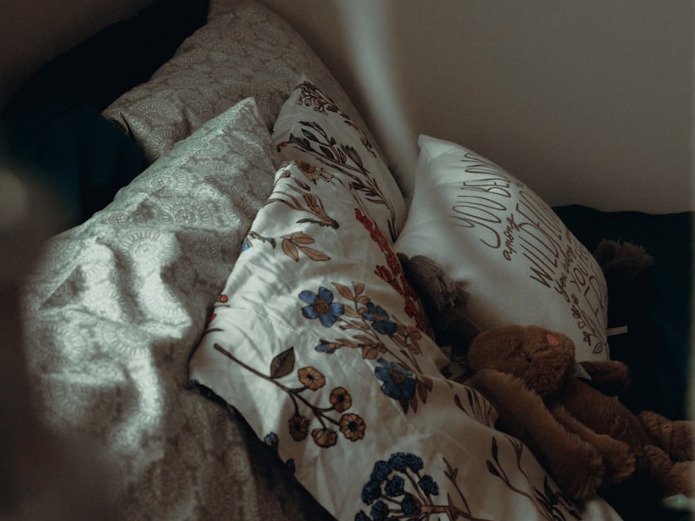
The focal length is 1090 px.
What depth would a depth sensor at the camera report for the black pillow seen at (119, 52) in metres? Digits only.
=> 1.90
Could you estimate how far the damask pattern pillow seen at (222, 74) is from the camera in metres? Digits only.
=> 1.96
